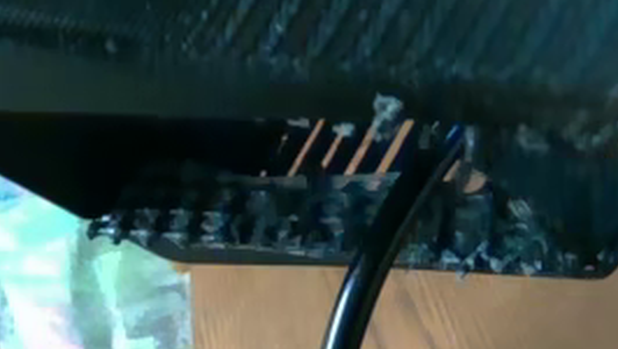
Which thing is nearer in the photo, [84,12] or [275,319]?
[84,12]

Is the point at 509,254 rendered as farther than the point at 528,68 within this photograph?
Yes

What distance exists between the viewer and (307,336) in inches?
29.20

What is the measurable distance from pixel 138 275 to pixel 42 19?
3.241 ft

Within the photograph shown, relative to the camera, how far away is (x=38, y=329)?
102.1 centimetres

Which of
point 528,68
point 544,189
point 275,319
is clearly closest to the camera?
point 528,68

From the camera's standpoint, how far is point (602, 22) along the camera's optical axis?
0.05m

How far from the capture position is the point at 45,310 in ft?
3.31

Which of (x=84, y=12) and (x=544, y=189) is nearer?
(x=84, y=12)

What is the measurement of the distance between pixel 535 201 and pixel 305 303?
2.303 ft

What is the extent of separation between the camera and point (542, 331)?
570 mm

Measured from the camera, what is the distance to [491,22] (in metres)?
0.05

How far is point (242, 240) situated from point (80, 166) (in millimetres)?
28

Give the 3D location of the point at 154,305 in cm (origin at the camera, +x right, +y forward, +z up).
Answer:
(-21.3, 103.3, -18.2)

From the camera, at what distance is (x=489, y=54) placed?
0.05m

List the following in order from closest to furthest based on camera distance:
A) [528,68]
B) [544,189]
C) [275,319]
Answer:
[528,68] → [544,189] → [275,319]

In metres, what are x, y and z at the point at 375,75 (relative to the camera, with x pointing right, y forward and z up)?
(0.004, 0.050, 0.006)

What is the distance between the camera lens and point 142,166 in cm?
12.2

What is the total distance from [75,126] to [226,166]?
0.02 meters

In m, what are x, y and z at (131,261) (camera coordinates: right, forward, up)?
(-0.236, 0.995, -0.116)

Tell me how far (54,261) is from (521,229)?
0.96 meters

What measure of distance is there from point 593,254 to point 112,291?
97.8cm

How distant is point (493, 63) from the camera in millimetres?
48
